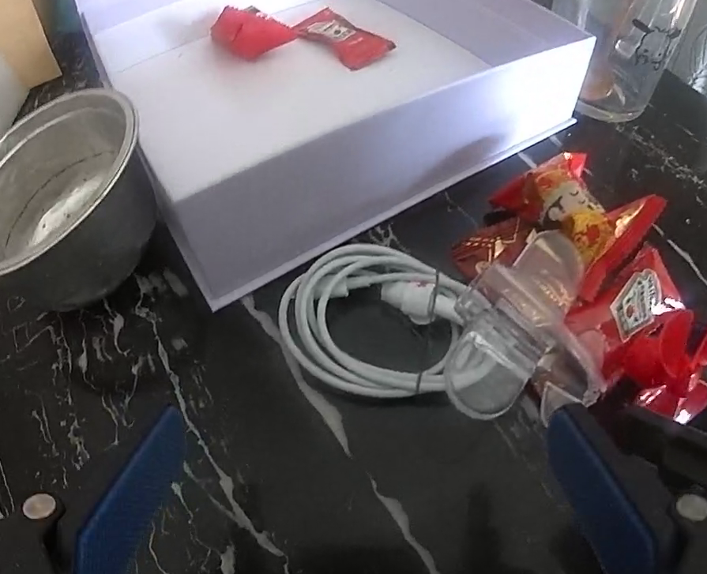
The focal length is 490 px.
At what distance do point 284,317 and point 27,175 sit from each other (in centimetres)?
14.8

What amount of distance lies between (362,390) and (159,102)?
8.52 inches

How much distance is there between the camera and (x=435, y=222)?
0.211 metres

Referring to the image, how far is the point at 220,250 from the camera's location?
0.546ft

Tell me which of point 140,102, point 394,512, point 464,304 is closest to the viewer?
point 394,512

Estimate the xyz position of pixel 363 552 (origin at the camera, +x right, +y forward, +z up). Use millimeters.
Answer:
(3, 137, -84)

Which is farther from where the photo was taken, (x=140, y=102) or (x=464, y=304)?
(x=140, y=102)

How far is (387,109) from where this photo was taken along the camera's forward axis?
0.163m

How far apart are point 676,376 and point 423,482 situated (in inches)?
3.71

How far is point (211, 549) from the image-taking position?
137 millimetres

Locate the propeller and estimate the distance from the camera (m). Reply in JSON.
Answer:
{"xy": [675, 362], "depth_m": 0.137}

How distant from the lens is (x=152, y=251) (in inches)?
8.05

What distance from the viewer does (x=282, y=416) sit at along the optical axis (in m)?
0.164

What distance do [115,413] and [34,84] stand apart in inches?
11.22

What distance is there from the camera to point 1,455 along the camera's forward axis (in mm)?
149

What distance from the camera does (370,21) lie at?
1.029 feet

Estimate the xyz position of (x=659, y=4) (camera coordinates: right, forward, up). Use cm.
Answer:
(15.4, 17.7, 14.1)

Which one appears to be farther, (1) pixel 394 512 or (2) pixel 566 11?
(2) pixel 566 11

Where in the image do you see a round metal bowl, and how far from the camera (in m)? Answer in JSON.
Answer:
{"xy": [50, 208], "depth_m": 0.207}
